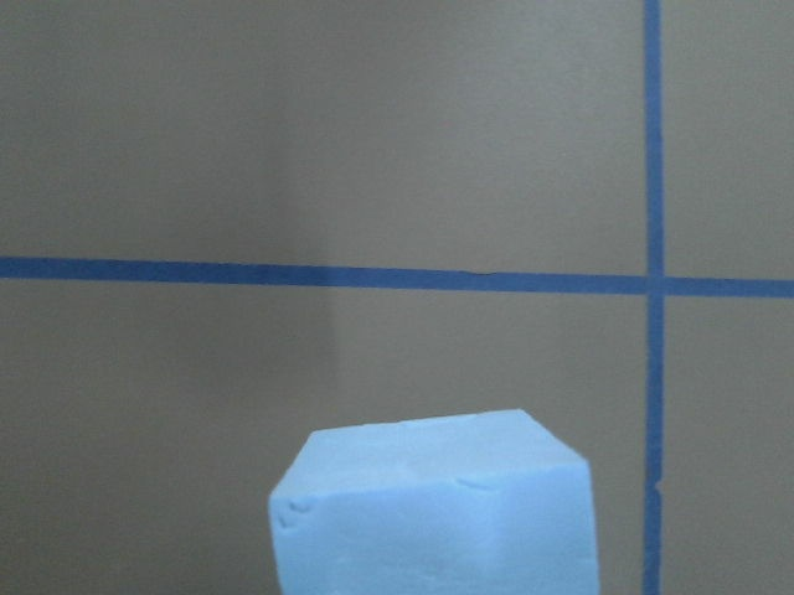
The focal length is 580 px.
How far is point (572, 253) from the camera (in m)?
0.309
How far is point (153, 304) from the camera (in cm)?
28.2
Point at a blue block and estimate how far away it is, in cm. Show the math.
Pixel: (459, 505)
Endpoints: (269, 502), (592, 502)
Size in pixels = 592 − 269 = 323 px
Real size ≈ 6.8 cm
Depth = focal length × real size / size in pixels = 580 × 6.8 / 323 = 12.2 cm
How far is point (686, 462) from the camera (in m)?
0.310
